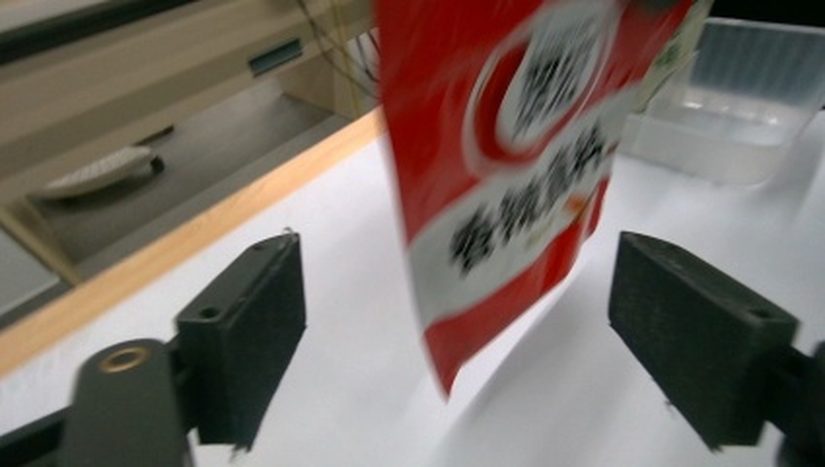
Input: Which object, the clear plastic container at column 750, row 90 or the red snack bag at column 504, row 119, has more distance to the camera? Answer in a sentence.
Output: Looking at the clear plastic container at column 750, row 90 and the red snack bag at column 504, row 119, the one further back is the clear plastic container.
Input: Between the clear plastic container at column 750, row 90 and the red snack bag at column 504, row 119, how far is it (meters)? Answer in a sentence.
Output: The distance separating the red snack bag at column 504, row 119 and the clear plastic container at column 750, row 90 is roughly 0.44 meters.
